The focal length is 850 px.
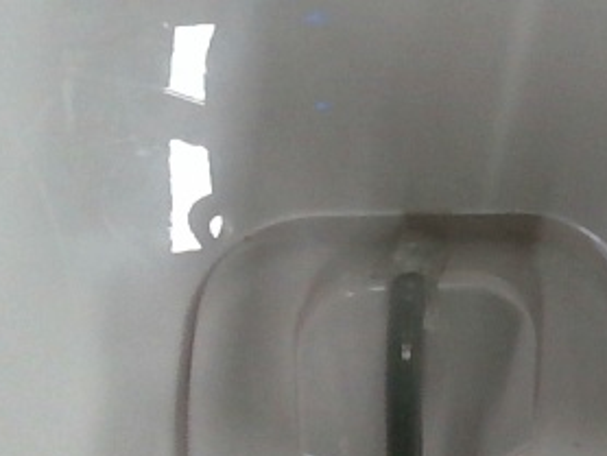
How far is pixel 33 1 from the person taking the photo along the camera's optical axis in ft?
0.628

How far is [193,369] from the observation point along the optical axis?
0.208 meters

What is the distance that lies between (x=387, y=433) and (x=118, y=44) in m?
0.101

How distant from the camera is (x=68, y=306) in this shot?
209 millimetres

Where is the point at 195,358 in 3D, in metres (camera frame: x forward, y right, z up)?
(0.208, -0.025, -0.031)

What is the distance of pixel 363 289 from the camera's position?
0.198 metres

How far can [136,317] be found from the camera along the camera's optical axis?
0.684 feet

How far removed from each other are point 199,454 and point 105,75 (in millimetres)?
91

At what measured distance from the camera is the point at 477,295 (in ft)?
0.641

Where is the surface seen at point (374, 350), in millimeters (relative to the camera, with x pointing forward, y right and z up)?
(197, 17, -29)

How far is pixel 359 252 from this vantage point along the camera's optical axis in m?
0.199

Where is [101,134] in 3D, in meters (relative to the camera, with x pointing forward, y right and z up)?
(0.199, -0.044, 0.021)

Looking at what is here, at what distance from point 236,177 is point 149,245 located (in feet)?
0.085

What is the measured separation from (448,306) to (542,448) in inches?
1.80

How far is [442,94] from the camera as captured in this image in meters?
0.188

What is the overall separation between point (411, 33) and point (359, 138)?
26mm

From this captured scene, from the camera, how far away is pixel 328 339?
0.658 ft

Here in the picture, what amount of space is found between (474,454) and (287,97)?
0.318 feet
